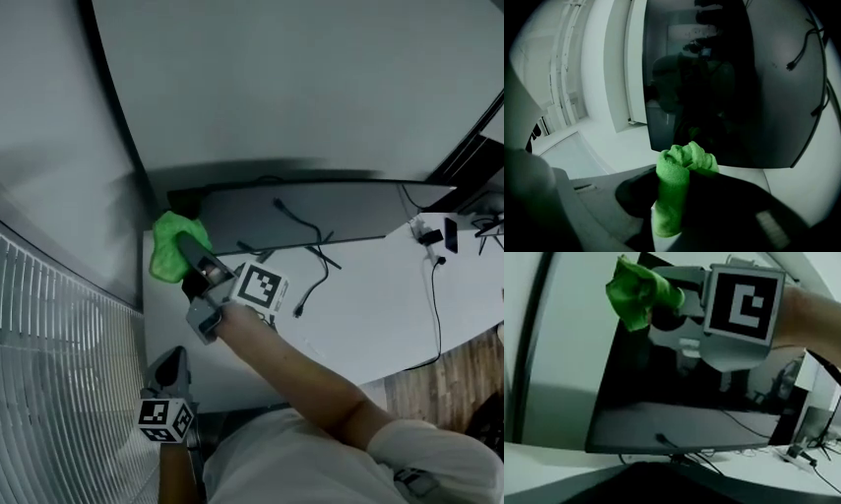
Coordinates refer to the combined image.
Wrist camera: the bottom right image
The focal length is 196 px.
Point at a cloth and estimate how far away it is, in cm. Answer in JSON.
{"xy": [638, 294], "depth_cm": 20.7}
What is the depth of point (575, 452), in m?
0.488
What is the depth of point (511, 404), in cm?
61.9
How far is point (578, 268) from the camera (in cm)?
54.9
